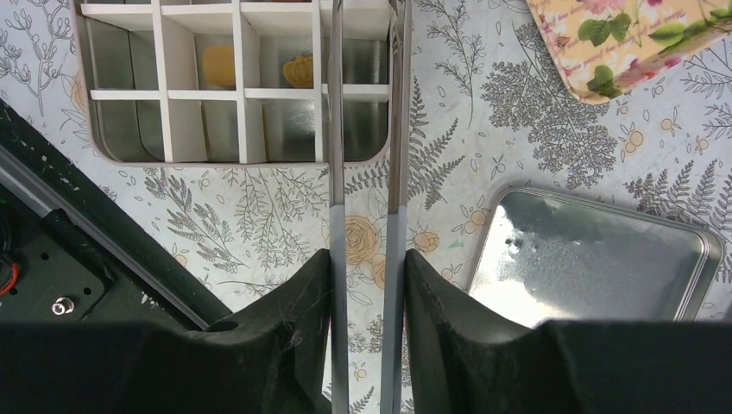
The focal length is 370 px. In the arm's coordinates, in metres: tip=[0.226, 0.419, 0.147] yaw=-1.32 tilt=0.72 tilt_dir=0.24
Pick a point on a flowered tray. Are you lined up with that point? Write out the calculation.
Flowered tray: pixel (616, 40)
Where the gripper would land if lowered vertically: (368, 206)
Error right in the image ≈ 0.179 m
Error up in the image ≈ 0.119 m
Image right, in the arm's axes = (cos(yaw), sin(yaw)) = (cos(-1.32), sin(-1.32)) = (0.248, -0.969)
Image up, in the arm's axes = (-sin(yaw), cos(yaw)) = (0.969, 0.248)
Move = error right × image right + error up × image up = 0.179 × (0.248, -0.969) + 0.119 × (0.969, 0.248) = (0.160, -0.144) m
Target = tip + move = (0.226, 0.419) + (0.160, -0.144) = (0.386, 0.275) m
Distance to move = √(0.160² + (-0.144)²) = 0.215 m
Lined up (within 0.02 m)? 0.215 ≥ 0.02, so no
